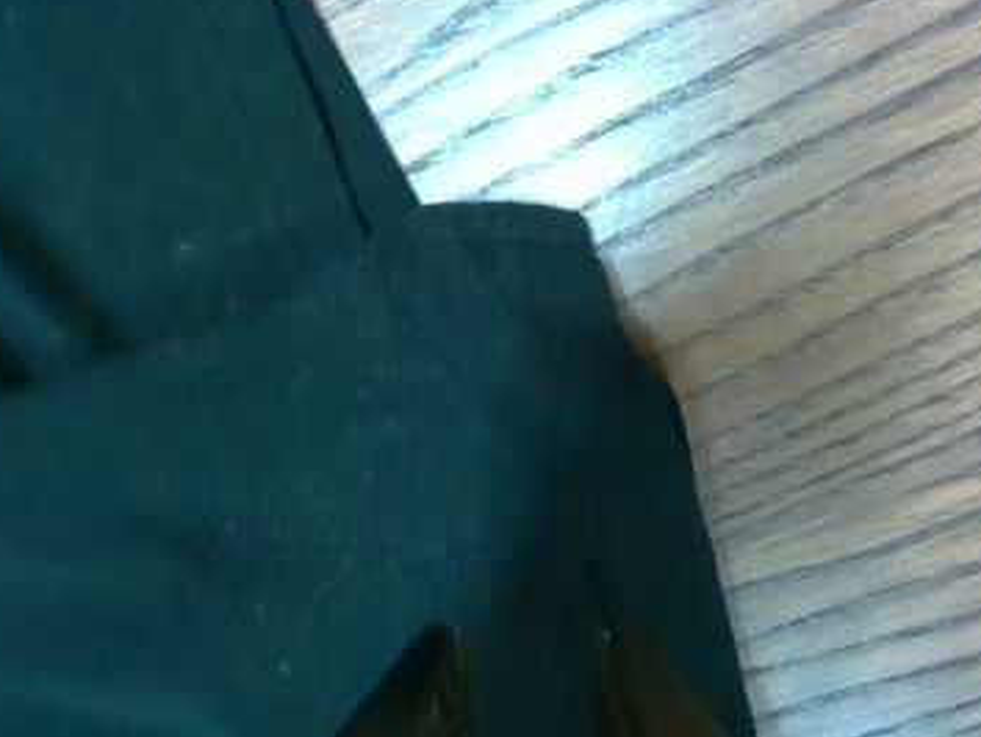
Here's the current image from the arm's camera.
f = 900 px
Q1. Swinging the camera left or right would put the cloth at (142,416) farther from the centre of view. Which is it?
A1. Right.

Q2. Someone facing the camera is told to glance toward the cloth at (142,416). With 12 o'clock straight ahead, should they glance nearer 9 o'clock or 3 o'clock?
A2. 3 o'clock.

